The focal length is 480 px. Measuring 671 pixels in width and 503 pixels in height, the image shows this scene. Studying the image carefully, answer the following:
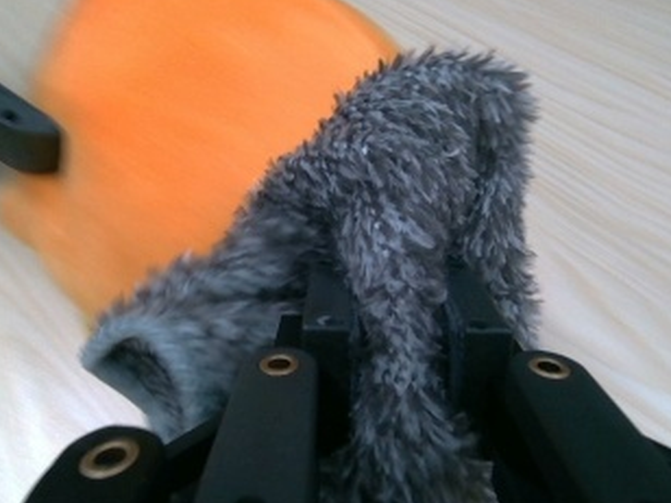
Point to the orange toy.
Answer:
(192,114)

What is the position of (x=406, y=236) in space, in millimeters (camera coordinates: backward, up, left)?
(-87, 3, -13)

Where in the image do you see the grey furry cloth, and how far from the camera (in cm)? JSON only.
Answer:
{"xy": [423, 157], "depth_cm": 9.1}

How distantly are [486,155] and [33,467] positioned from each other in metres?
0.168

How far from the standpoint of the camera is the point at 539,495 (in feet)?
0.192

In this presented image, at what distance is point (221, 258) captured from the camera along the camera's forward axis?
10.7cm

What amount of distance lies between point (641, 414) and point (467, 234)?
0.117 meters

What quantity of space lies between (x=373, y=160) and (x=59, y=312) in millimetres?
157

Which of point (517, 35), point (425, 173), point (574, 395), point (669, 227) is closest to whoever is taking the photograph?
point (574, 395)

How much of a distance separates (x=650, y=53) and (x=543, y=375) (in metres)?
0.322

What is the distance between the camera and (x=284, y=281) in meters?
0.102

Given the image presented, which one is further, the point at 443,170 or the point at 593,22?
the point at 593,22

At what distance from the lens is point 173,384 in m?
0.094

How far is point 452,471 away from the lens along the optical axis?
0.244 feet

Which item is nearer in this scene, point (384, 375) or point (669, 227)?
point (384, 375)

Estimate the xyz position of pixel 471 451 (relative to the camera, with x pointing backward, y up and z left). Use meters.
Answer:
(-0.076, -0.033, -0.022)

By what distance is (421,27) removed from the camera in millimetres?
315

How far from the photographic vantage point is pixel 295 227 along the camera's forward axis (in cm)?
10.0

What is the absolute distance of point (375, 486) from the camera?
0.239ft
